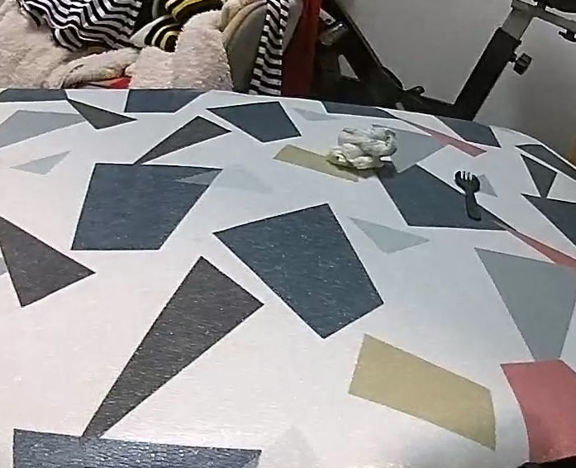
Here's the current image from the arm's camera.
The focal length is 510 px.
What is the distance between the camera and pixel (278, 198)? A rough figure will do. It's about 433 mm away.
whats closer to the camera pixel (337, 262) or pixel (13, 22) I'd say pixel (337, 262).
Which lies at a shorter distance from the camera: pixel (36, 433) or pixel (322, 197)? I'd say pixel (36, 433).
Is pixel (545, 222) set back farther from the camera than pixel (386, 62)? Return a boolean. false
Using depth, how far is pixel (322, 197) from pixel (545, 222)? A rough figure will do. I get 243 mm.
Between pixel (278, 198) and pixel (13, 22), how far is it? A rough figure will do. roughly 815 mm
